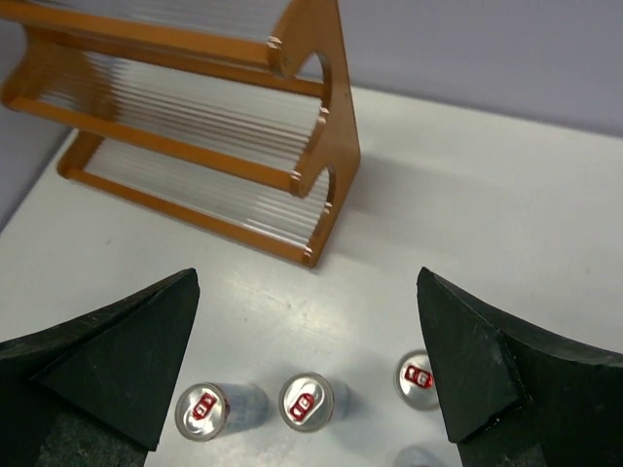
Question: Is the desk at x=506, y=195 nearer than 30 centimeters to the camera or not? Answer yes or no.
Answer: no

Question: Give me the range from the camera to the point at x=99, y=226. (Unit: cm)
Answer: 63.3 centimeters

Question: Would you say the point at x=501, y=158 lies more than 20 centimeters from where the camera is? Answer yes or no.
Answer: yes

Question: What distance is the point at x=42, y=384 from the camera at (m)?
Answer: 0.068 meters

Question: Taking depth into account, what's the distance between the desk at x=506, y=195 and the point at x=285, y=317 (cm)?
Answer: 34.5 centimeters

